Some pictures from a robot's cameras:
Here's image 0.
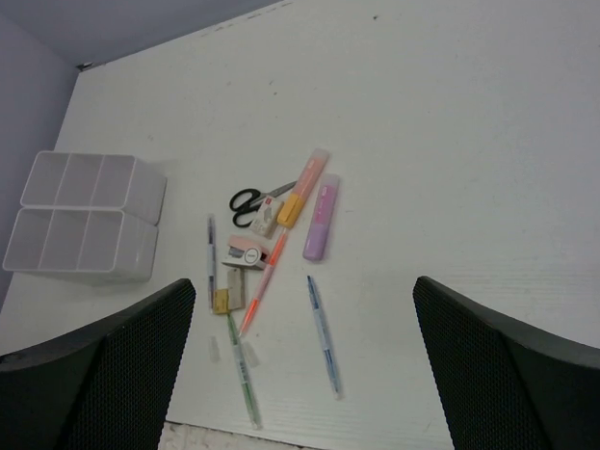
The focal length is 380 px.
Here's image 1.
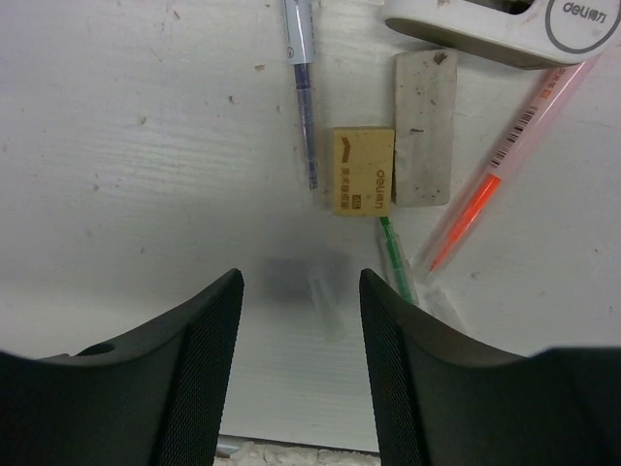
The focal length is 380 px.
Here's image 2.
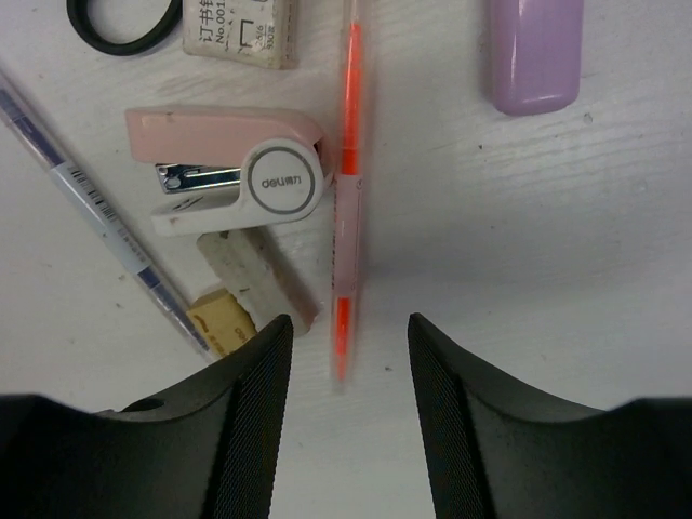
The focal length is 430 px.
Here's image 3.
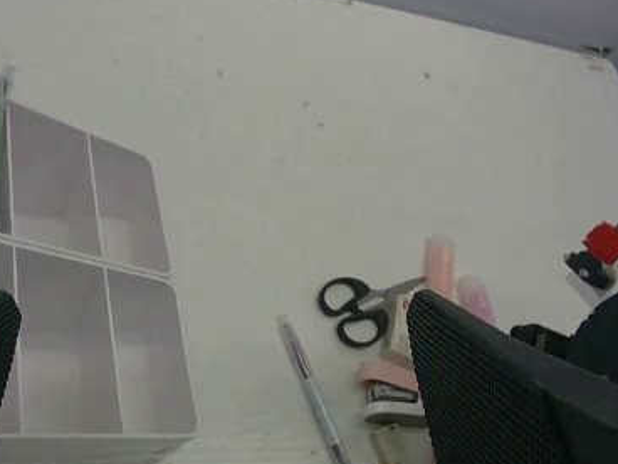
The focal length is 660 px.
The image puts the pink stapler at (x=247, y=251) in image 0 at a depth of 49.6 cm.
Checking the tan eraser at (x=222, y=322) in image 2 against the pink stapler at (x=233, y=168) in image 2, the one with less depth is the pink stapler.
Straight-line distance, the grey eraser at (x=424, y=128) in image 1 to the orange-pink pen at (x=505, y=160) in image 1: 3.4 cm.
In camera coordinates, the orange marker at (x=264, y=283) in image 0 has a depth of 49.4 cm.
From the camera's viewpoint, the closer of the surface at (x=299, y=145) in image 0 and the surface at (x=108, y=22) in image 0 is the surface at (x=299, y=145) in image 0.
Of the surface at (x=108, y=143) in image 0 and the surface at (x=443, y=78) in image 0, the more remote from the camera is the surface at (x=108, y=143) in image 0.
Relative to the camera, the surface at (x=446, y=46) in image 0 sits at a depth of 50.1 cm.
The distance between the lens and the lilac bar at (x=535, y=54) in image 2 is 11.6 cm.
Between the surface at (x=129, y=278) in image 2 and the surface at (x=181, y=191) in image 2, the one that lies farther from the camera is the surface at (x=129, y=278) in image 2.
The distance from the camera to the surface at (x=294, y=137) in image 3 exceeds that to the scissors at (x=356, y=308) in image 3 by 8.0 cm.
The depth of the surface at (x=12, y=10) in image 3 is 53.8 cm.
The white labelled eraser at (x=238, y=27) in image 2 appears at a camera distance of 12.1 cm.
